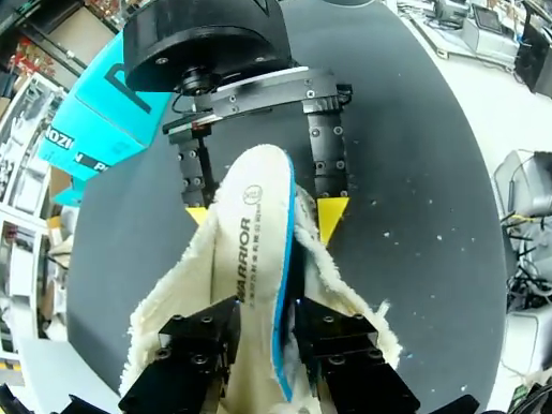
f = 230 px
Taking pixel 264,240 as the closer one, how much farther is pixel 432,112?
4.7cm.

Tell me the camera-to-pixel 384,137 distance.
17.8cm.

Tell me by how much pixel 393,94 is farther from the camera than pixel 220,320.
10.7cm.

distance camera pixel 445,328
11.0cm.

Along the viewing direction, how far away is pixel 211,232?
13.7cm.

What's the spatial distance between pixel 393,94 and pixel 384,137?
6.1cm.

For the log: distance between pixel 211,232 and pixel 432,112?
22.5cm.

